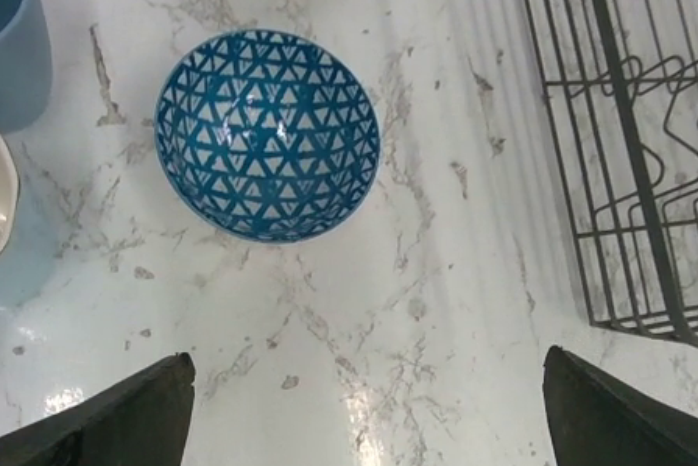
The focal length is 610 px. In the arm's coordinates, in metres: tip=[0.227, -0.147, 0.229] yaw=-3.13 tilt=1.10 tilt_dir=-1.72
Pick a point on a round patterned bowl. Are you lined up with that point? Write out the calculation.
Round patterned bowl: at (265, 125)
Going straight down, the gripper lands at: (256, 394)
Offset right in the image ≈ -0.002 m
Offset up in the image ≈ 0.159 m
Image right, in the arm's axes = (cos(yaw), sin(yaw)) = (cos(-3.13), sin(-3.13)) = (-1.000, -0.012)
Image up, in the arm's axes = (-sin(yaw), cos(yaw)) = (0.012, -1.000)
Move = offset right × image right + offset up × image up = -0.002 × (-1.000, -0.012) + 0.159 × (0.012, -1.000) = (0.004, -0.159) m
New position = tip + move = (0.227, -0.147) + (0.004, -0.159) = (0.231, -0.306) m
Length of the move = √(0.004² + (-0.159)²) = 0.159 m
Lined up (within 0.02 m)? 0.159 ≥ 0.02, so no
